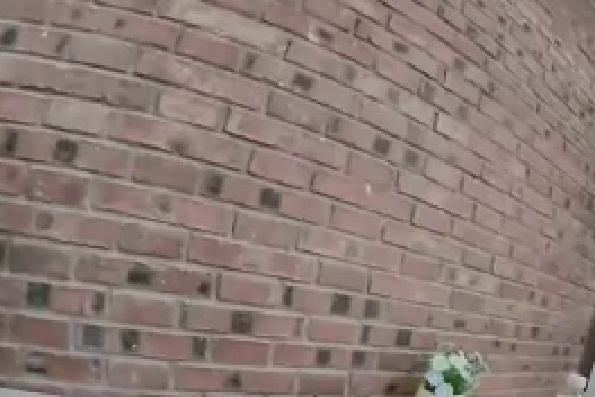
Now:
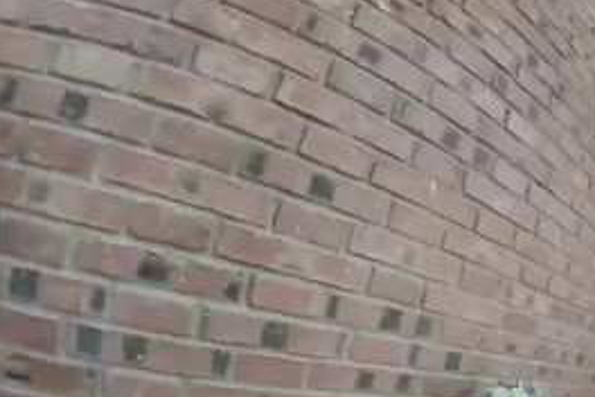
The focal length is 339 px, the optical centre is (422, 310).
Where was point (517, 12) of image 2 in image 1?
[442, 22]
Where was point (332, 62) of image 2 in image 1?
[270, 92]
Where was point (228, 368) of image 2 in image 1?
[206, 351]
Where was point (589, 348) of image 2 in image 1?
[544, 322]
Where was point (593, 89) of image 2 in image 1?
[526, 83]
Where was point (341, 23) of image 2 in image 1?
[276, 58]
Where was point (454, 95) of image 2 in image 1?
[382, 107]
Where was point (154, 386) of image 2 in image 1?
[147, 370]
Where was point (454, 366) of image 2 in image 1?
[404, 342]
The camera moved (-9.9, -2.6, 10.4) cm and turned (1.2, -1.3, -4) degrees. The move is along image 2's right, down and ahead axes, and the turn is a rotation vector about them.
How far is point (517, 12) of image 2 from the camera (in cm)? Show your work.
Match in image 1: (442, 22)
Lens distortion: too large to triangulate
Depth by eye: about 60.8 cm
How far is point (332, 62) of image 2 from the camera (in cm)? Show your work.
Match in image 1: (270, 92)
Lens distortion: too large to triangulate
Depth by eye: about 44.2 cm
